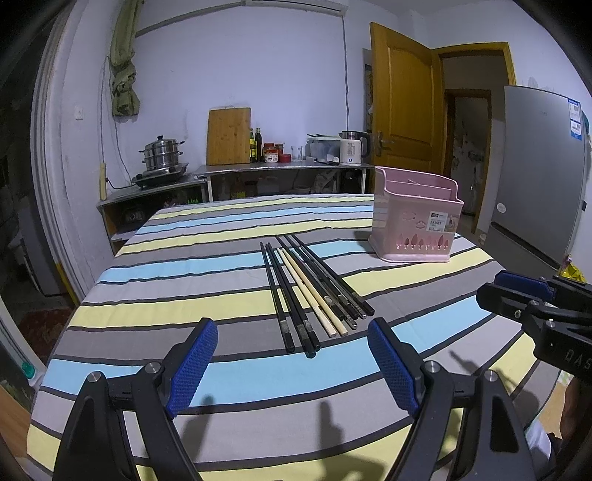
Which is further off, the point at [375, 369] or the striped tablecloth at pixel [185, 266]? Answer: striped tablecloth at pixel [185, 266]
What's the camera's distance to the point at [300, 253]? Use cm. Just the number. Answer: 36.3
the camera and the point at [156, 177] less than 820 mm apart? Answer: No.
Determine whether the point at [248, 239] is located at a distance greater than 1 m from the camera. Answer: No.
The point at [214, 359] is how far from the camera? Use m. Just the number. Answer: 0.189
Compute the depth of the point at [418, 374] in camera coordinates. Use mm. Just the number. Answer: 64
